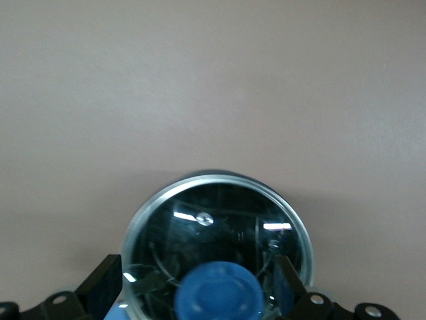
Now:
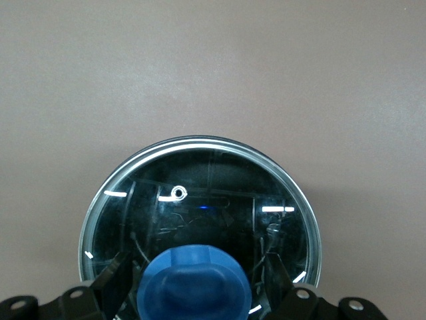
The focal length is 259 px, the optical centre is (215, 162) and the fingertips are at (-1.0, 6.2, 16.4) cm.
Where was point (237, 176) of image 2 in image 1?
[243, 200]
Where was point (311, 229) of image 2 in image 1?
[305, 244]
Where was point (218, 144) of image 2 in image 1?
[231, 179]
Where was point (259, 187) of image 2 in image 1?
[262, 209]
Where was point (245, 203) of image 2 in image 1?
[249, 220]
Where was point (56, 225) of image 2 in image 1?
[84, 236]
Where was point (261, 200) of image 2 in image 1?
[263, 218]
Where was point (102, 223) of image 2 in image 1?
[139, 240]
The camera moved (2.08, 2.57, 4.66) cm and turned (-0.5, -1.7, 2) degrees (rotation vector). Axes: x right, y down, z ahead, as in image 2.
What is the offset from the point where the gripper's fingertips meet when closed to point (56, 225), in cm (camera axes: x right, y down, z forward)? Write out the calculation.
Match in image 1: (84, 236)
Lens distortion: small
With the camera's turn undone = (84, 236) rotated by (0.5, 1.7, -2) degrees = (96, 237)
Shift in x = 96 - 56 = 40 px
Pixels from centre = 96 - 215 = -119 px
Depth = (focal length * move right - pixels from centre * move ahead) / shift = (259 * 2.08 - (-119) * 4.66) / 40 = (538.72 - (-554.54)) / 40 = 1093.26 / 40 = 27.3 cm
Right of the camera = (x - centre x) * depth / focal length = (56 - 215) * 27.3 / 259 = -16.8 cm
Down from the camera = (y - centre y) * depth / focal length = (225 - 162) * 27.3 / 259 = 6.6 cm
From the fingertips = (right, down, depth) - fingertips = (-16.8, 6.6, 27.3) - (-1.0, 6.2, 16.4) = (-15.8, 0.4, 10.9) cm
If I closed now, would that point be between the fingertips? no
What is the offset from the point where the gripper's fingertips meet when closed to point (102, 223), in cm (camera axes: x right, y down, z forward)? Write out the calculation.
Match in image 1: (139, 240)
Lens distortion: small
With the camera's turn undone = (139, 240) rotated by (0.5, 1.7, -2) degrees = (150, 239)
Shift in x = 150 - 102 = 48 px
Pixels from centre = 150 - 215 = -65 px
Depth = (focal length * move right - pixels from centre * move ahead) / shift = (259 * 2.08 - (-65) * 4.66) / 48 = (538.72 - (-302.9)) / 48 = 841.62 / 48 = 17.5 cm
Right of the camera = (x - centre x) * depth / focal length = (102 - 215) * 17.5 / 259 = -7.6 cm
Down from the camera = (y - centre y) * depth / focal length = (223 - 162) * 17.5 / 259 = 4.1 cm
From the fingertips = (right, down, depth) - fingertips = (-7.6, 4.1, 17.5) - (-1.0, 6.2, 16.4) = (-6.6, -2.1, 1.1) cm
If I closed now, would that point be between the fingertips? no
